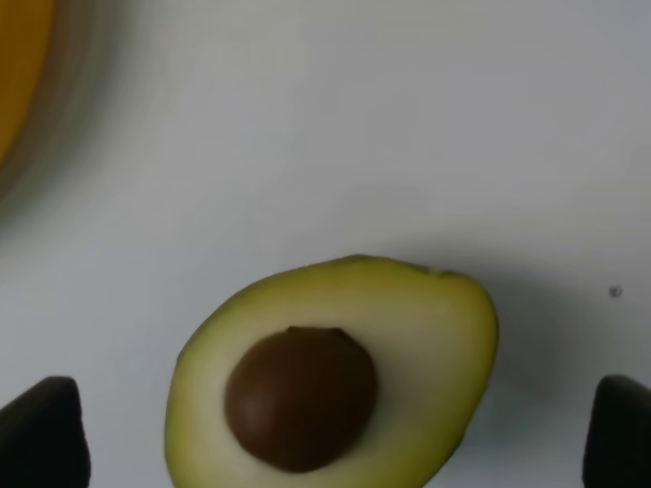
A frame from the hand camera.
the avocado located at (337,375) distance along gripper axis = 2.3 centimetres
